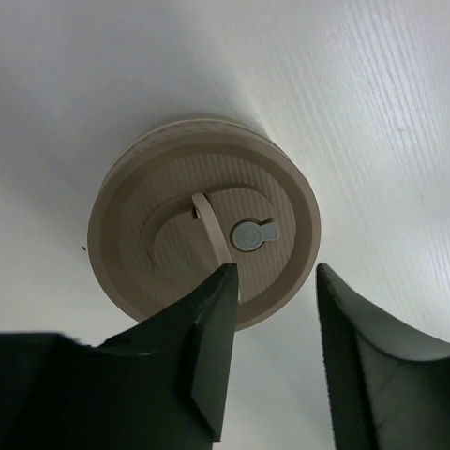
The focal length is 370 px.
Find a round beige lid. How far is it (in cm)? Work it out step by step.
Position in the image: (151, 252)
Edge pixels: (91, 212), (319, 231)
Size in pixels = sqrt((319 - 91)**2 + (231 - 212)**2) = 229 px
Physical size ~ 11.3 cm
Depth = focal length * physical size / size in pixels = 370 * 11.3 / 229 = 18.3 cm
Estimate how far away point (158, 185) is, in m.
0.165
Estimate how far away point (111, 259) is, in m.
0.174
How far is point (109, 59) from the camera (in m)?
0.196
